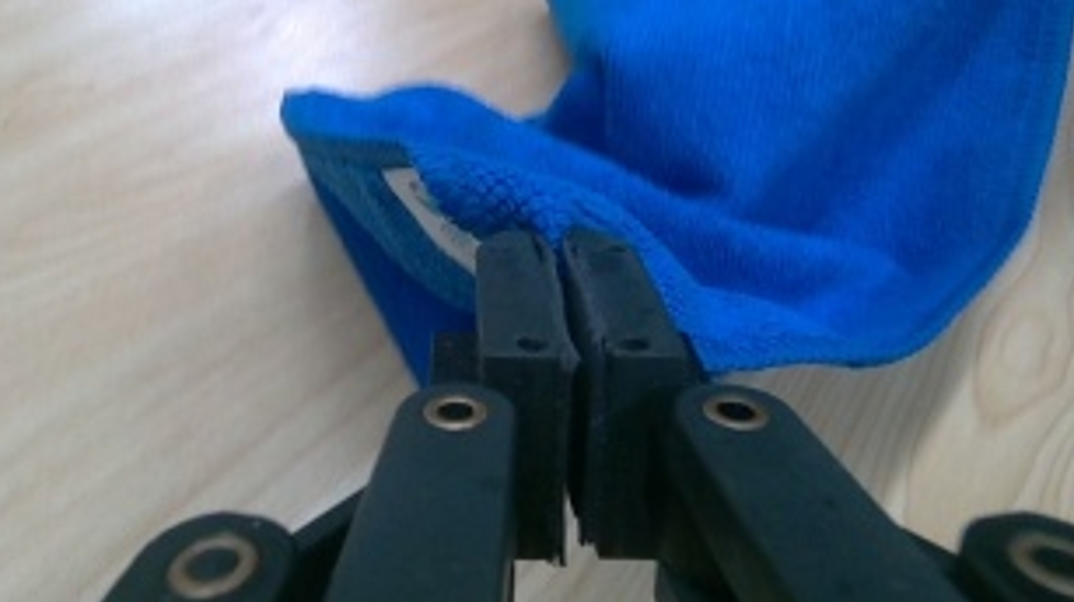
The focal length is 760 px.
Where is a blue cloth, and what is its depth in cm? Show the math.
Location: (795, 131)
Opposite edges: (361, 272), (1073, 30)
Size in pixels = √((1073 - 361)² + (272 - 30)²) = 752 px
Actual size ≈ 20.1 cm
Depth = focal length × actual size / size in pixels = 760 × 20.1 / 752 = 20.3 cm
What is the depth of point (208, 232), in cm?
22.4
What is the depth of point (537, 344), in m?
0.08
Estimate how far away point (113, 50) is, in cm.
27.9
